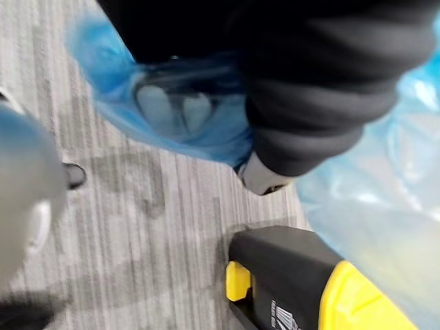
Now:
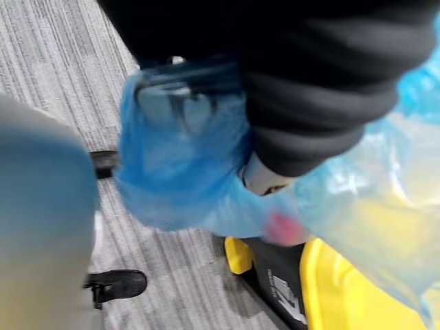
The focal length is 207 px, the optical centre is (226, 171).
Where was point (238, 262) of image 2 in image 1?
[234, 289]
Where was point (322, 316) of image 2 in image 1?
out of view
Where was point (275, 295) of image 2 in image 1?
[274, 325]
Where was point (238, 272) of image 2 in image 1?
[233, 299]
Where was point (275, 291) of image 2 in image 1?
[275, 321]
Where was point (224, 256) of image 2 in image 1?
[222, 281]
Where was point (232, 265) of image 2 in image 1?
[229, 290]
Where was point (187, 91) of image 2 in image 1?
moved
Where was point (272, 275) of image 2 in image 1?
[276, 306]
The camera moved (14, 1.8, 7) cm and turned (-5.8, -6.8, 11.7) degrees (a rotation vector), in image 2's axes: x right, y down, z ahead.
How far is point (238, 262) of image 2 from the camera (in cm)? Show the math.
Match in image 1: (234, 289)
Lens distortion: small
With the camera's turn undone = (234, 289) rotated by (5.8, 6.8, -11.7) degrees = (279, 258)
Disparity in x = 279 - 238 = 41 px
Pixels from centre = 279 - 226 = 53 px
Depth = (focal length * move right - pixels from centre * move ahead) / disparity = (207 * 14 - 53 * 7) / 41 = (2898 - 371) / 41 = 2527 / 41 = 61.6 cm
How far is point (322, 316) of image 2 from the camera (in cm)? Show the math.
Match in image 1: out of view, so can't triangulate
Estimated depth ~ 27.1 cm
